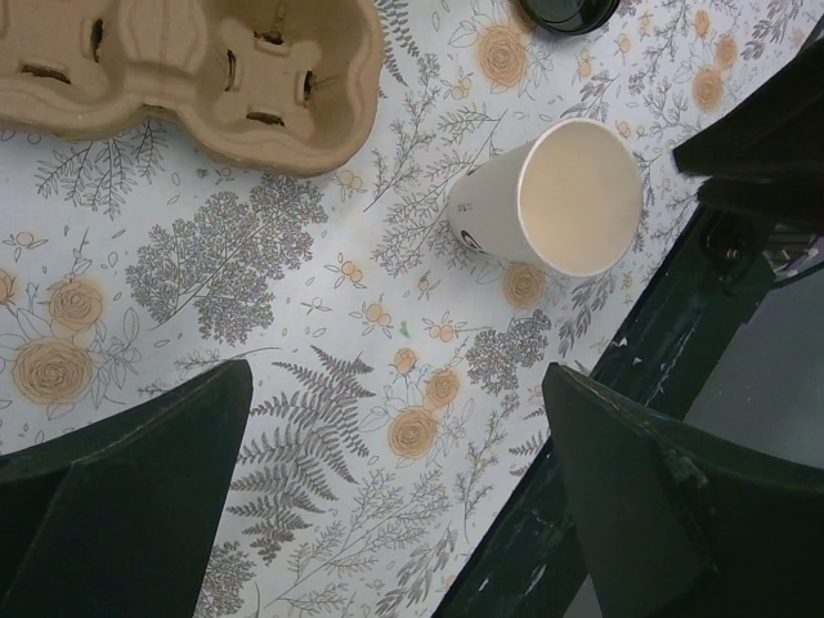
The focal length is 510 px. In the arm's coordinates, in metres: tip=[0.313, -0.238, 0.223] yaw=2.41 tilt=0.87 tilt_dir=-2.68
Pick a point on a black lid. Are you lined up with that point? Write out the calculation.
Black lid: pixel (568, 19)
Spot straight below the gripper: (280, 315)
Gap right in the picture ≈ 0.220 m
Gap up in the picture ≈ 0.223 m
Picture right, in the arm's axes = (cos(yaw), sin(yaw)) = (cos(2.41), sin(2.41)) = (-0.744, 0.668)
Picture up, in the arm's axes = (-sin(yaw), cos(yaw)) = (-0.668, -0.744)
Move = gap right * picture right + gap up * picture up = 0.220 * (-0.744, 0.668) + 0.223 * (-0.668, -0.744) = (-0.313, -0.019) m
Target = tip + move = (0.313, -0.238) + (-0.313, -0.019) = (0.000, -0.257) m
Distance to move = sqrt((-0.313)^2 + (-0.019)^2) = 0.314 m
Lined up (within 0.02 m)? 0.314 >= 0.02, so no
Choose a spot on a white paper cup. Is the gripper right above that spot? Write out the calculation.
White paper cup: pixel (556, 205)
Spot straight below the gripper: (280, 315)
Gap right in the picture ≈ 0.170 m
Gap up in the picture ≈ 0.073 m
Picture right, in the arm's axes = (cos(yaw), sin(yaw)) = (cos(2.41), sin(2.41)) = (-0.744, 0.668)
Picture up, in the arm's axes = (-sin(yaw), cos(yaw)) = (-0.668, -0.744)
Move = gap right * picture right + gap up * picture up = 0.170 * (-0.744, 0.668) + 0.073 * (-0.668, -0.744) = (-0.175, 0.059) m
Target = tip + move = (0.313, -0.238) + (-0.175, 0.059) = (0.138, -0.179) m
Distance to move = sqrt((-0.175)^2 + 0.059^2) = 0.185 m
Lined up (within 0.02 m)? 0.185 >= 0.02, so no
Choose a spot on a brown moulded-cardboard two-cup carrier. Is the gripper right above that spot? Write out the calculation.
Brown moulded-cardboard two-cup carrier: pixel (271, 80)
Spot straight below the gripper: (280, 315)
Gap right in the picture ≈ -0.009 m
Gap up in the picture ≈ 0.140 m
Picture right, in the arm's axes = (cos(yaw), sin(yaw)) = (cos(2.41), sin(2.41)) = (-0.744, 0.668)
Picture up, in the arm's axes = (-sin(yaw), cos(yaw)) = (-0.668, -0.744)
Move = gap right * picture right + gap up * picture up = -0.009 * (-0.744, 0.668) + 0.140 * (-0.668, -0.744) = (-0.087, -0.110) m
Target = tip + move = (0.313, -0.238) + (-0.087, -0.110) = (0.226, -0.348) m
Distance to move = sqrt((-0.087)^2 + (-0.110)^2) = 0.140 m
Lined up (within 0.02 m)? 0.140 >= 0.02, so no
